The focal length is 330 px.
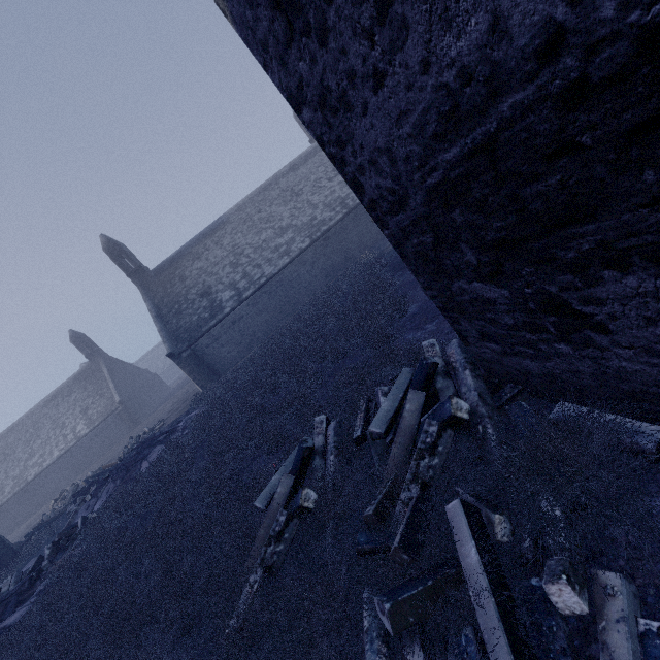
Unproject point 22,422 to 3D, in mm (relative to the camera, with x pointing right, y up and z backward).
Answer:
(-35505, -10646, -38062)

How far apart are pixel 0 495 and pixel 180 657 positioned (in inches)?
1804

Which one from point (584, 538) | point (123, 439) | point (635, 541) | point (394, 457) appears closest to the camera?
point (635, 541)

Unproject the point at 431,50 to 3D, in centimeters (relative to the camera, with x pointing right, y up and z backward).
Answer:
(50, 139, -164)

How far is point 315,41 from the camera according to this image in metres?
2.23

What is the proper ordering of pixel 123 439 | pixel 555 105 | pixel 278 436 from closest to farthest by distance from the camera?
pixel 555 105 < pixel 278 436 < pixel 123 439

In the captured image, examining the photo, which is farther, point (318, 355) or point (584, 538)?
point (318, 355)

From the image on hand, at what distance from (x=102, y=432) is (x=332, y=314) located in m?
35.1

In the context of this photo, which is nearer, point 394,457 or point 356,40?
point 356,40

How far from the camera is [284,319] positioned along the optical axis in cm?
2225

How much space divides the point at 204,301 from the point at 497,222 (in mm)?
22378

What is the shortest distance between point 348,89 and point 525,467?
10.3 ft

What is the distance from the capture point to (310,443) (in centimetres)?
439

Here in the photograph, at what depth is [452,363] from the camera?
3979 mm

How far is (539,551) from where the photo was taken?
2123 mm

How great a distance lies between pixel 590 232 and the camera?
1.67 metres

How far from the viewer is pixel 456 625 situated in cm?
204

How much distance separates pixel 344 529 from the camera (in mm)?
3229

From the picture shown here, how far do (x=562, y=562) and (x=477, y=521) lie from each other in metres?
0.52

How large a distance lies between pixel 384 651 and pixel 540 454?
1.73 meters

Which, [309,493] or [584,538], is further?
[309,493]

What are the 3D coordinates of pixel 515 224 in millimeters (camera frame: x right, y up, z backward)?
(1115, 637, -1988)

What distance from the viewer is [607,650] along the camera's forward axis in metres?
1.67
